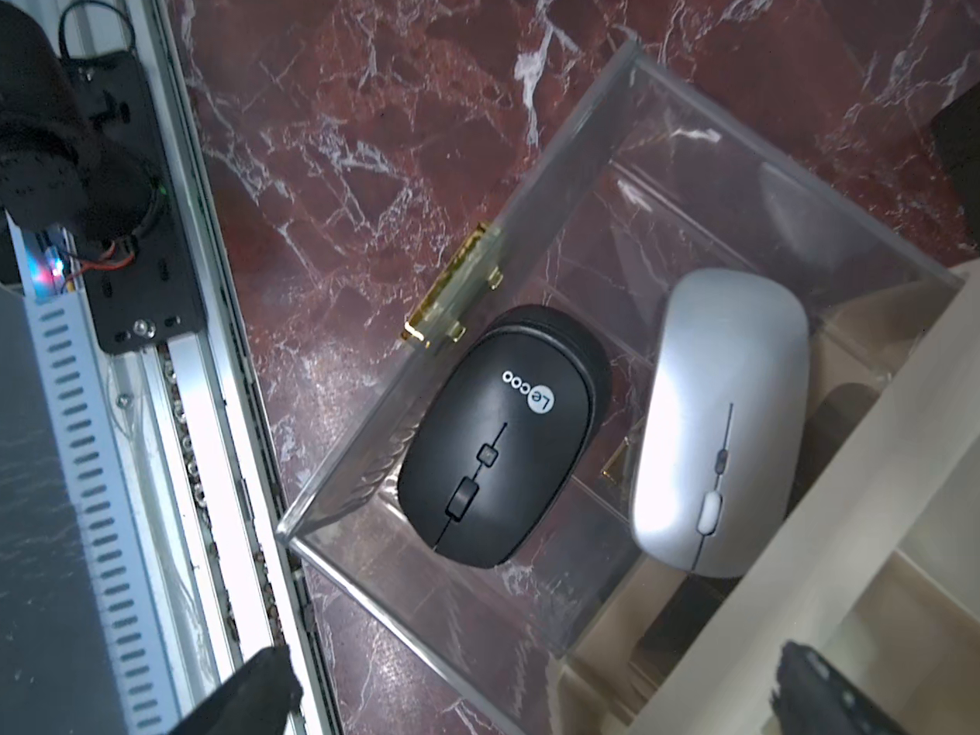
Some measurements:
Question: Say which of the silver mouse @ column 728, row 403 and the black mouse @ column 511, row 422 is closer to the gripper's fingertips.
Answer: The black mouse

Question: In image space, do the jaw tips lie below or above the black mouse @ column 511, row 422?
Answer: Below

